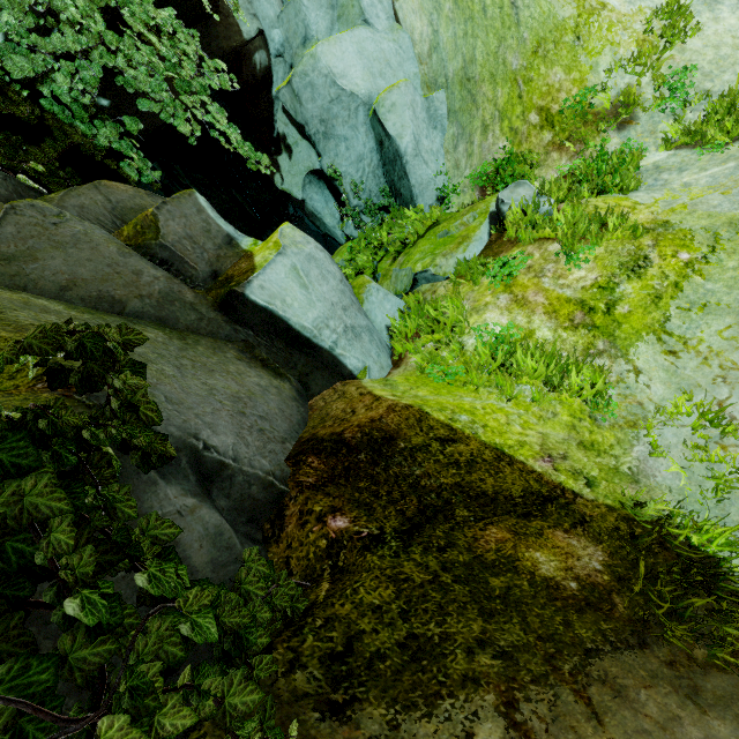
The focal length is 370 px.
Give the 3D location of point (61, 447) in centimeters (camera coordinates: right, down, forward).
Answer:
(-117, 30, 141)

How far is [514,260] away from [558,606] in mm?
4567

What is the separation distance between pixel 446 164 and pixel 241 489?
10.0 metres

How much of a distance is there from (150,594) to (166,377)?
1.54 metres

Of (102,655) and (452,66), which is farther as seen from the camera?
(452,66)

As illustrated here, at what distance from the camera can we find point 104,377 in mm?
1694

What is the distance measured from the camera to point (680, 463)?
136 inches

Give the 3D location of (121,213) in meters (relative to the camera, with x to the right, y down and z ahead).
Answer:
(-3.31, -2.09, 4.94)

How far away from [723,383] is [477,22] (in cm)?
888

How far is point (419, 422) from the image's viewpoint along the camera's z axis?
124 inches

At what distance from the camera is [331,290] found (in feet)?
16.3

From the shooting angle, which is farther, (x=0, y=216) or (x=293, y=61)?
(x=293, y=61)

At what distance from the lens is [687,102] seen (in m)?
6.61

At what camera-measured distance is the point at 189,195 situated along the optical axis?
472cm

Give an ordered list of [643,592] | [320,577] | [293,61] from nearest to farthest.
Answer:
[320,577]
[643,592]
[293,61]

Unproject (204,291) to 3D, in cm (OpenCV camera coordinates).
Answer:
(-188, -89, 422)

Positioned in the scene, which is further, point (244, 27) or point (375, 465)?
point (244, 27)

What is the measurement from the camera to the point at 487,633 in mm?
2023

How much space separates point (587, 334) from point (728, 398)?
147 cm

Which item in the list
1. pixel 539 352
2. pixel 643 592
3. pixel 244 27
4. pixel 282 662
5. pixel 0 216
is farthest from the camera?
pixel 244 27

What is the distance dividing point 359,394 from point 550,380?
2111 mm

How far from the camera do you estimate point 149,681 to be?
119 centimetres

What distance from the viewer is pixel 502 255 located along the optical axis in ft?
20.0
